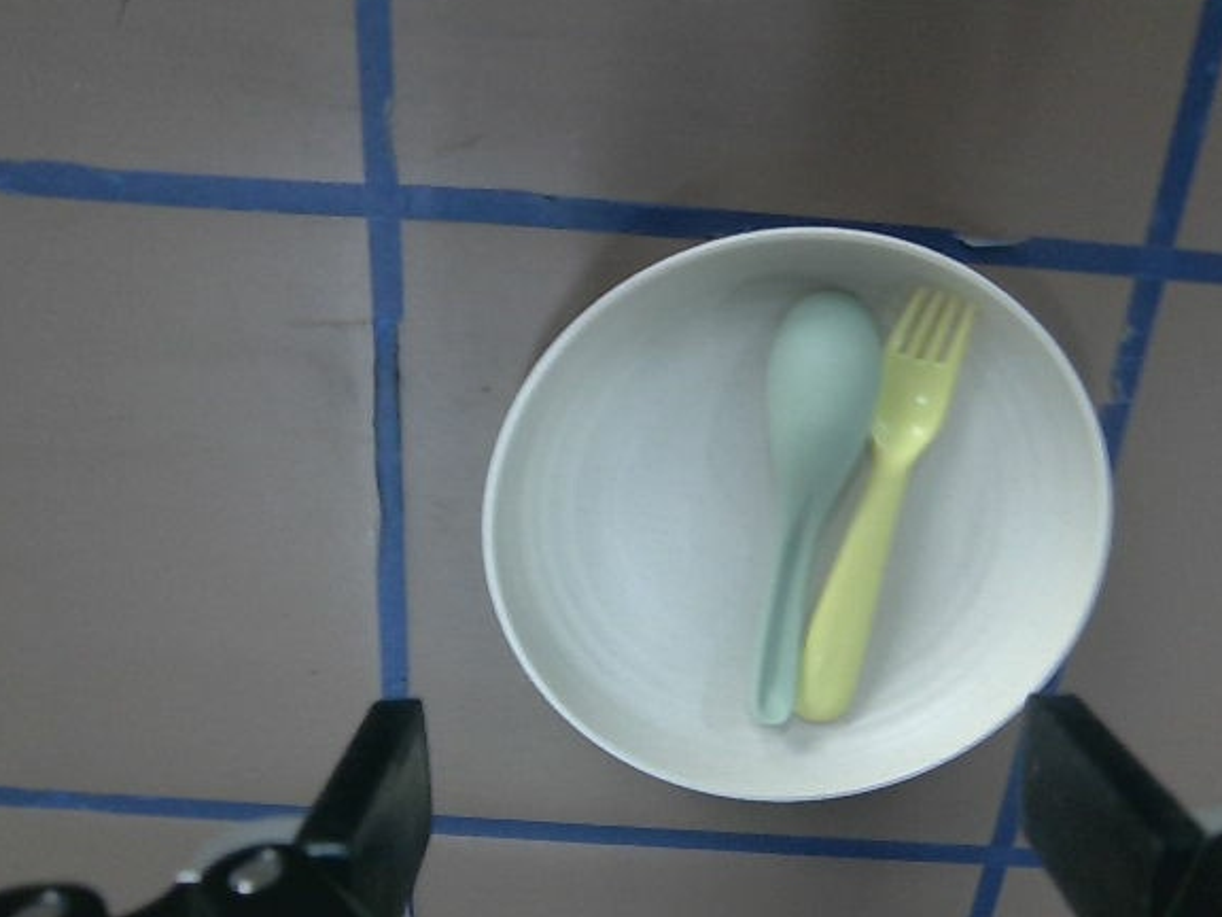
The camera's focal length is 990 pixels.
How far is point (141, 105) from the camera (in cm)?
28.6
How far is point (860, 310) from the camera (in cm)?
30.7
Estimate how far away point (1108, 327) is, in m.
0.318
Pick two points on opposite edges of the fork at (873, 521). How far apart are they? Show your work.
True size ≈ 15.4 cm
Endpoints: (814, 721), (942, 294)
Size in pixels = √((942 − 814)² + (721 − 294)²) = 446 px
